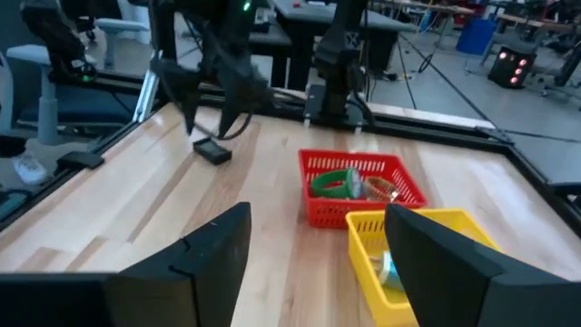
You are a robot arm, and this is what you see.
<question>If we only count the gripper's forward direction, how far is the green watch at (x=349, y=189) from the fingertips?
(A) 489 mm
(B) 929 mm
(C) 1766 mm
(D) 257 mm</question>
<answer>D</answer>
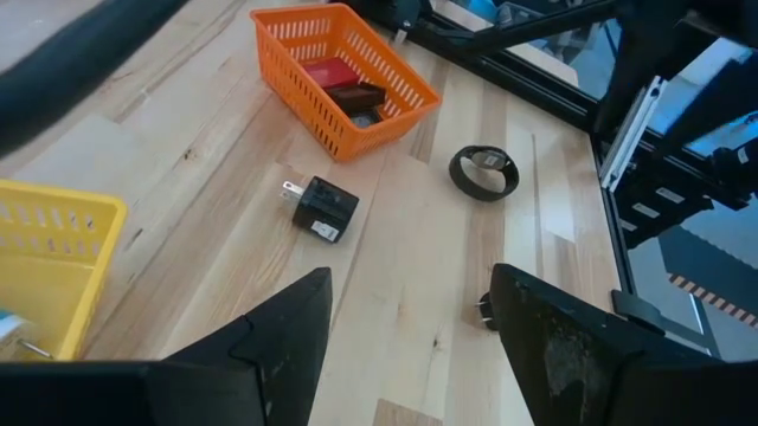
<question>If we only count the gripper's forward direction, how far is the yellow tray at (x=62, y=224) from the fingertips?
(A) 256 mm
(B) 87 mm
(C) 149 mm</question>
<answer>B</answer>
